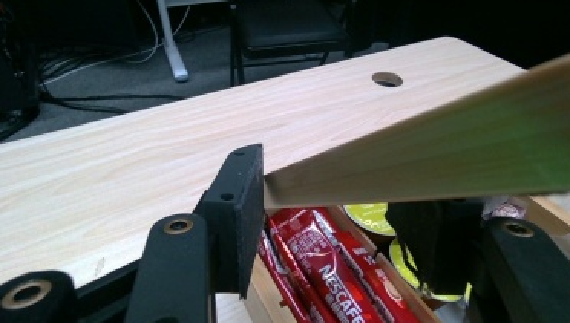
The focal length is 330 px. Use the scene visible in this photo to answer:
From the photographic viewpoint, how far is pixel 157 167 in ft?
1.223

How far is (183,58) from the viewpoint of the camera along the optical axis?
6.292 feet

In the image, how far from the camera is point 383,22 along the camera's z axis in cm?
166.5

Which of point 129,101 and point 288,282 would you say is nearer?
point 288,282

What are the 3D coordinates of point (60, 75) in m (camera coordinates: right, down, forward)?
(-1.153, -0.442, 1.748)

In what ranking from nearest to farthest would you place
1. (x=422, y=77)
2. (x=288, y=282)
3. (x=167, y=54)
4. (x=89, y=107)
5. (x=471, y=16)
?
(x=288, y=282) → (x=422, y=77) → (x=471, y=16) → (x=89, y=107) → (x=167, y=54)

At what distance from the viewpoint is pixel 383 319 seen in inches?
7.25

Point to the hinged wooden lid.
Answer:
(468,144)

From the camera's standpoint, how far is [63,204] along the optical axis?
0.334 meters

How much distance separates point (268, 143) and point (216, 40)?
1.902 m

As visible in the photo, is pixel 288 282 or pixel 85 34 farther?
pixel 85 34

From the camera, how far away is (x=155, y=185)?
353 mm

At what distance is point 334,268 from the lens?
198mm

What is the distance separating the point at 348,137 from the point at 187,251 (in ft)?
1.219

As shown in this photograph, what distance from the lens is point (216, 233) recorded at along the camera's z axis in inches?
3.00

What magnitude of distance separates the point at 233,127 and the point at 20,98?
139.7 cm

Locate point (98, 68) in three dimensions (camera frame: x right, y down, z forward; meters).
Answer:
(-1.000, -0.504, 1.820)

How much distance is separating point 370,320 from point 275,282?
0.063m
